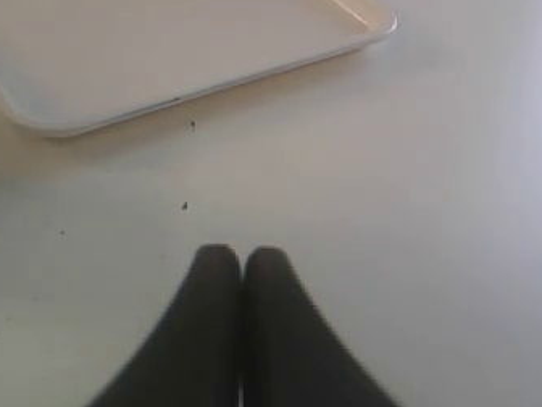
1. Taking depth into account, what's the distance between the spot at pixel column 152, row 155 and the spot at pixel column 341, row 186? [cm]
around 9.0 cm
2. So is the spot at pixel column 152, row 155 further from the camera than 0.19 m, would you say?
yes
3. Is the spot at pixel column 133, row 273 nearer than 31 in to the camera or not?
yes
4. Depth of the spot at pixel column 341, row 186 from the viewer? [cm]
around 37.4 cm
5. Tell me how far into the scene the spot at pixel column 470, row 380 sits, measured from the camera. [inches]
around 11.9 in
